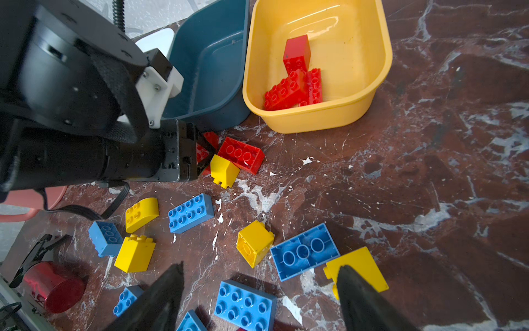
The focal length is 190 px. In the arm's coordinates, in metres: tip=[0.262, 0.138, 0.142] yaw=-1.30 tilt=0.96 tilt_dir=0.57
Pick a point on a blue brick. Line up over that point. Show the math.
Blue brick: at (302, 253)
Going straight down, the gripper lands at: (301, 265)
Error right in the image: about 0.002 m
Error up in the image: about 0.011 m
Image right, in the arm's axes = (cos(yaw), sin(yaw)) = (cos(-1.30), sin(-1.30)) = (0.267, -0.964)
Image up, in the arm's axes = (-sin(yaw), cos(yaw)) = (0.964, 0.267)
Move = error right * image right + error up * image up = 0.002 * (0.267, -0.964) + 0.011 * (0.964, 0.267) = (0.011, 0.001) m
New position = tip + move = (0.262, 0.138) + (0.011, 0.001) = (0.273, 0.139) m
Distance to move = sqrt(0.011^2 + 0.001^2) = 0.011 m
Lined up already (within 0.02 m)? 0.011 < 0.02, so yes
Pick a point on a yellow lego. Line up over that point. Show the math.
Yellow lego: at (134, 255)
Going straight down, the gripper lands at: (301, 265)
Error right in the image: about -0.233 m
Error up in the image: about 0.013 m
Image right, in the arm's axes = (cos(yaw), sin(yaw)) = (cos(-1.30), sin(-1.30)) = (0.267, -0.964)
Image up, in the arm's axes = (-sin(yaw), cos(yaw)) = (0.964, 0.267)
Move = error right * image right + error up * image up = -0.233 * (0.267, -0.964) + 0.013 * (0.964, 0.267) = (-0.050, 0.228) m
New position = tip + move = (0.262, 0.138) + (-0.050, 0.228) = (0.212, 0.366) m
Distance to move = sqrt((-0.050)^2 + 0.228^2) = 0.233 m
Lined up already (within 0.02 m)? 0.233 >= 0.02, so no
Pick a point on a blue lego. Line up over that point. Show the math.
Blue lego: at (193, 211)
Going straight down, the gripper lands at: (301, 265)
Error right in the image: about -0.143 m
Error up in the image: about 0.064 m
Image right, in the arm's axes = (cos(yaw), sin(yaw)) = (cos(-1.30), sin(-1.30)) = (0.267, -0.964)
Image up, in the arm's axes = (-sin(yaw), cos(yaw)) = (0.964, 0.267)
Move = error right * image right + error up * image up = -0.143 * (0.267, -0.964) + 0.064 * (0.964, 0.267) = (0.024, 0.155) m
New position = tip + move = (0.262, 0.138) + (0.024, 0.155) = (0.286, 0.293) m
Distance to move = sqrt(0.024^2 + 0.155^2) = 0.157 m
Lined up already (within 0.02 m)? 0.157 >= 0.02, so no
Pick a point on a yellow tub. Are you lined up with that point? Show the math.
Yellow tub: at (344, 26)
Going straight down, the gripper lands at: (301, 265)
Error right in the image: about 0.102 m
Error up in the image: about 0.316 m
Image right, in the arm's axes = (cos(yaw), sin(yaw)) = (cos(-1.30), sin(-1.30)) = (0.267, -0.964)
Image up, in the arm's axes = (-sin(yaw), cos(yaw)) = (0.964, 0.267)
Move = error right * image right + error up * image up = 0.102 * (0.267, -0.964) + 0.316 * (0.964, 0.267) = (0.332, -0.014) m
New position = tip + move = (0.262, 0.138) + (0.332, -0.014) = (0.594, 0.124) m
Distance to move = sqrt(0.332^2 + (-0.014)^2) = 0.332 m
Lined up (within 0.02 m)? 0.332 >= 0.02, so no
